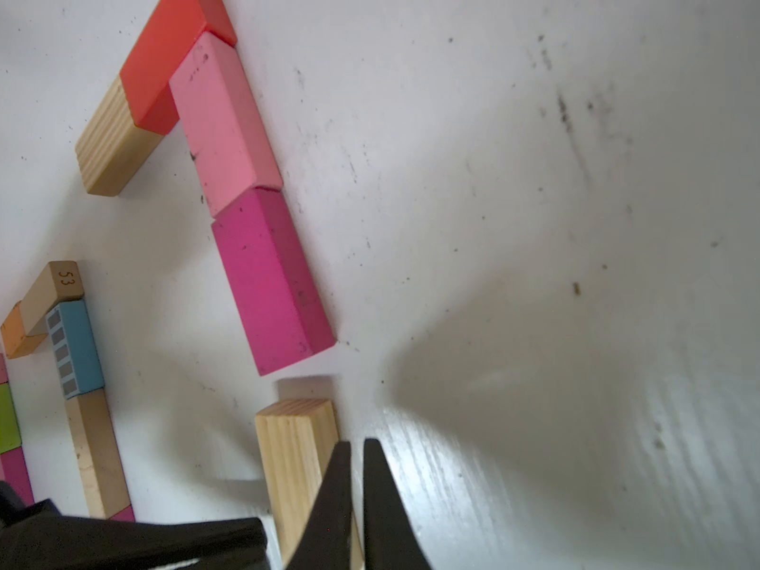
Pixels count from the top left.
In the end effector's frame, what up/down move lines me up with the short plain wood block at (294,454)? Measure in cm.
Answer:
2cm down.
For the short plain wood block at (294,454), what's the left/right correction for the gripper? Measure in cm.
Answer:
2cm left.
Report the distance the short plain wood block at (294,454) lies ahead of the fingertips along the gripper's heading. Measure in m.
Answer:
Approximately 0.02m.
